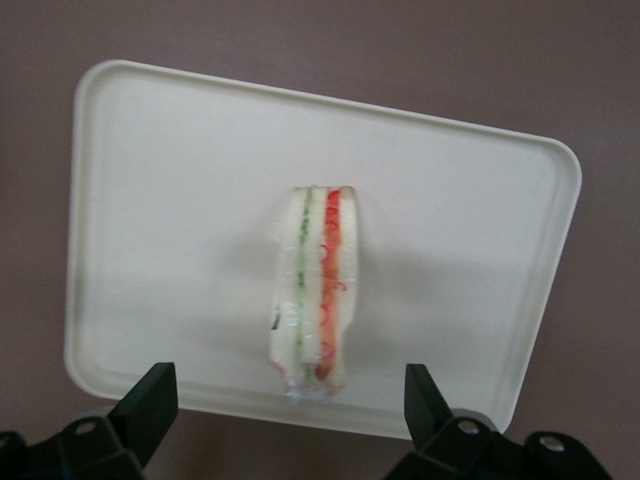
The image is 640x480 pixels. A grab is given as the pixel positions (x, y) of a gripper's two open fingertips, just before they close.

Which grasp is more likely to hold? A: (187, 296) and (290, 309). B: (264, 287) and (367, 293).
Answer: B

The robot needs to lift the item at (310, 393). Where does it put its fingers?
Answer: [[261, 283], [369, 295]]

